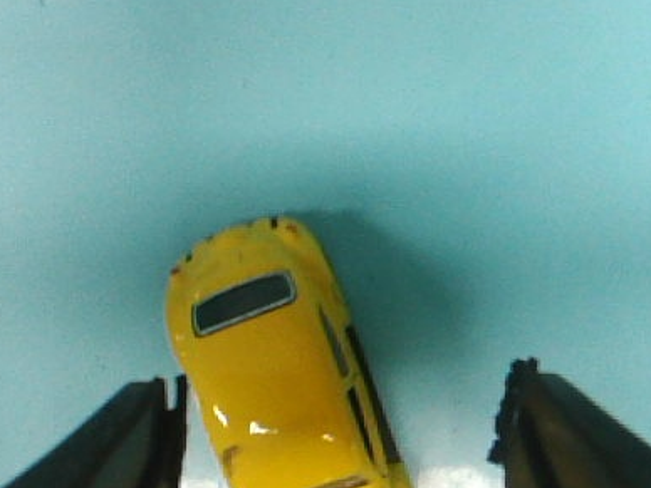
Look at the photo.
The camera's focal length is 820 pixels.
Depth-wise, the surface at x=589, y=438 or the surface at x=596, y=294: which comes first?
the surface at x=589, y=438
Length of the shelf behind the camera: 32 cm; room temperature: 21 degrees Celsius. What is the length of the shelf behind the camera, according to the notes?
32 cm
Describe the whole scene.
A shiny yellow toy car with dark windows sits on a plain light blue surface, casting a soft shadow to its right. Two dark, blurry gripper fingers reach in from the bottom left and bottom right corners. The rest of the surface looks empty.
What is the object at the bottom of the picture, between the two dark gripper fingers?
It is a yellow toy car.
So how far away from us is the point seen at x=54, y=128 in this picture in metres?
about 0.239m
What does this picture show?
A yellow toy car on a light blue surface, with a dark gripper finger on each side of it.
